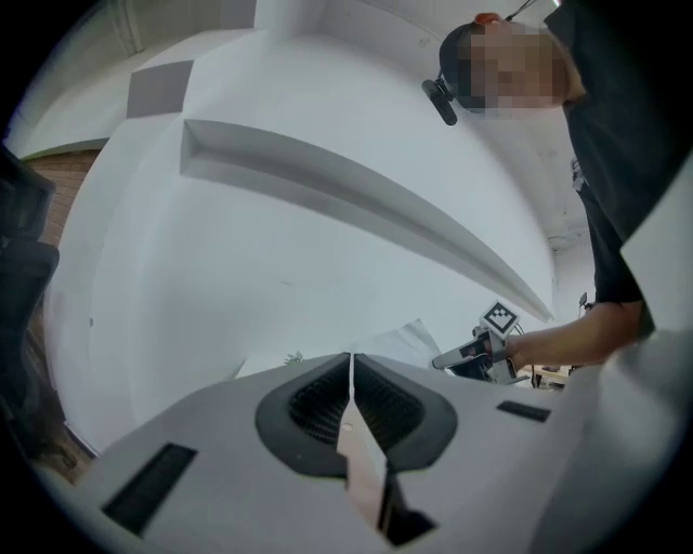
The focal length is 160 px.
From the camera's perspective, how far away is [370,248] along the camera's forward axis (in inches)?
25.96

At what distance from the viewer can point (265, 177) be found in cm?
53.8

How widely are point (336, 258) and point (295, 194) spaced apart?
0.975 feet

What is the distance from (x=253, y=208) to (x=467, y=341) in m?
1.285

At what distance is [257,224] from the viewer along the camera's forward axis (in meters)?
0.518

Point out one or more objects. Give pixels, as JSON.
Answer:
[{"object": "envelope", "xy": [364, 466]}]

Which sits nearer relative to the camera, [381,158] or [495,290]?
[381,158]

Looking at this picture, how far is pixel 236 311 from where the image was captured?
0.470 metres

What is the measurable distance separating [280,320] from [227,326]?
0.595 ft

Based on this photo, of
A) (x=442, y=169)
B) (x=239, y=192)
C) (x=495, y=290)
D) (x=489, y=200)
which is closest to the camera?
(x=239, y=192)

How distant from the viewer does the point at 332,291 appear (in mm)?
588

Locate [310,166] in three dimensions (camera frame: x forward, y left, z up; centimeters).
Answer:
(54.1, 14.6, 41.7)

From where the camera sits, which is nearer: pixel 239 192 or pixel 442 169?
pixel 239 192

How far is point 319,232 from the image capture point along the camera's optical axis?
594mm

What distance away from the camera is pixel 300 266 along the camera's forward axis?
1.829ft

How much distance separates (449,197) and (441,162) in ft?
0.707

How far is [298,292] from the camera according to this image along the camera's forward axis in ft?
1.793

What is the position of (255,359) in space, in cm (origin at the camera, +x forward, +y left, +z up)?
(47.0, 31.6, -28.3)
